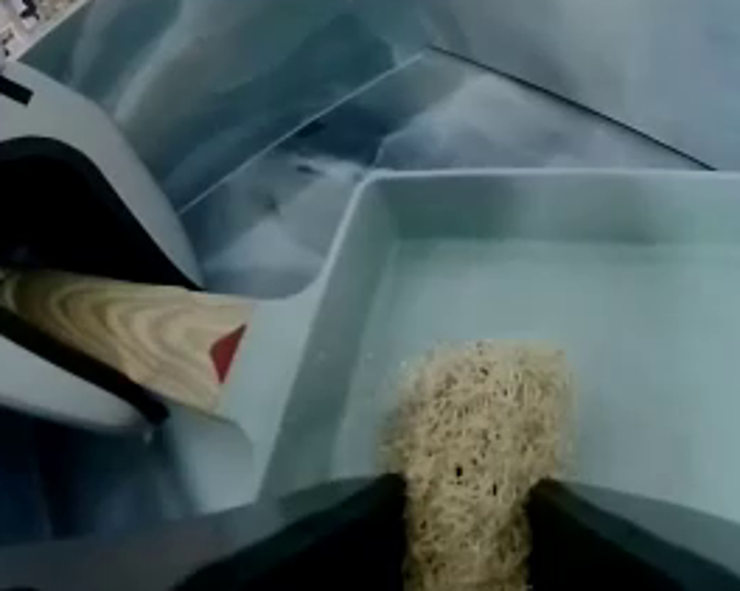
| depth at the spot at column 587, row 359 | 0.130 metres |
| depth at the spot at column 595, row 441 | 0.116 metres |
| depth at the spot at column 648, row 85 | 0.149 metres |
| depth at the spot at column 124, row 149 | 0.147 metres |
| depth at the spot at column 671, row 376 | 0.115 metres |
